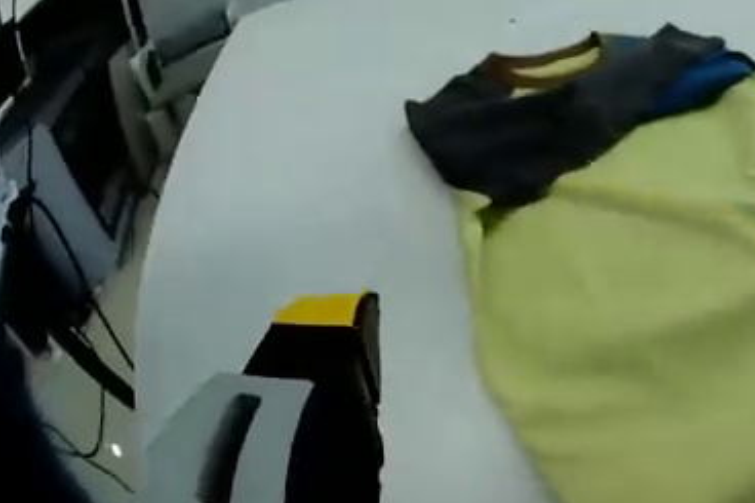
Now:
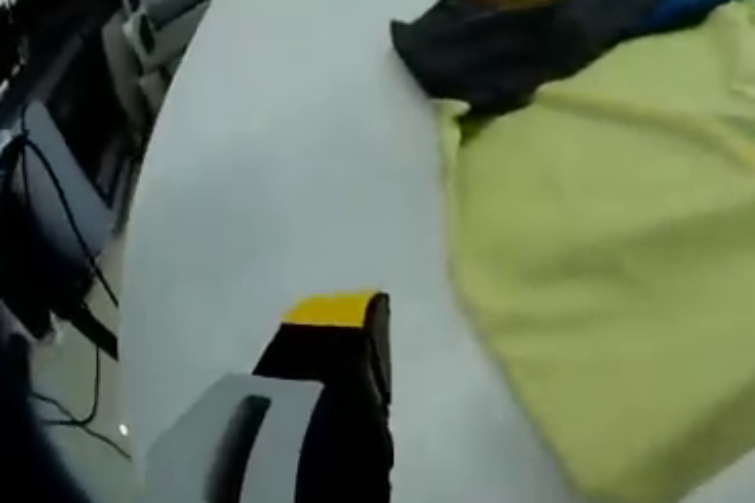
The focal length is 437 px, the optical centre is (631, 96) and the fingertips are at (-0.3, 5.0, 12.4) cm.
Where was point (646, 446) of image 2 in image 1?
out of view
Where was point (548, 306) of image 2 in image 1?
[575, 399]
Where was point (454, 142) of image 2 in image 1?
[476, 238]
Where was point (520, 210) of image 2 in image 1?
[543, 306]
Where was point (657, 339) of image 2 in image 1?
[681, 429]
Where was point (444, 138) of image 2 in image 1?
[465, 233]
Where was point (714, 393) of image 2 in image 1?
[737, 477]
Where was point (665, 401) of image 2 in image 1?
[690, 486]
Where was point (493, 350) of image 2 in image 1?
[522, 439]
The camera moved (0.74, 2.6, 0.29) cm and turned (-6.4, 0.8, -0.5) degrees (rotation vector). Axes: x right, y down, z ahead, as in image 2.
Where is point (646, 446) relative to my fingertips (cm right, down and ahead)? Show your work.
In image 1: out of view, so can't triangulate
Depth by eye: about 11.5 cm
Right of the camera: about 0.5 cm
Down from the camera: about 12.1 cm
From the fingertips = (right, down, depth) - fingertips = (0.5, 12.1, 11.5) - (-0.3, 5.0, 12.4) = (0.8, 7.1, -0.9) cm
Between the fingers? no
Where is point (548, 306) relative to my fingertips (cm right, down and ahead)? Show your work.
In image 1: (575, 399)
Lens distortion: too large to triangulate
Depth by eye: about 16.7 cm
Right of the camera: about -3.5 cm
Down from the camera: about 8.9 cm
From the fingertips = (right, down, depth) - fingertips = (-3.5, 8.9, 16.7) - (-0.3, 5.0, 12.4) = (-3.2, 3.9, 4.3) cm
Between the fingers? no
